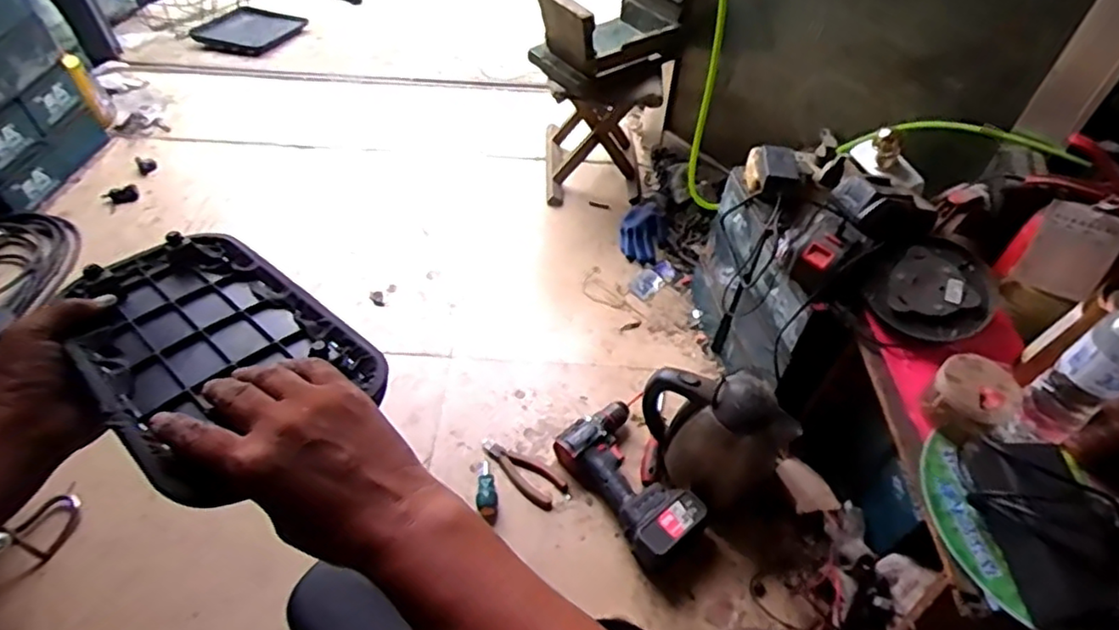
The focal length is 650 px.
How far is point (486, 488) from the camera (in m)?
0.980
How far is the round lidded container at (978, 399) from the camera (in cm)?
75.1
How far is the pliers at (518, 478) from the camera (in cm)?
102.5
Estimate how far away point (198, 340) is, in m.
0.480
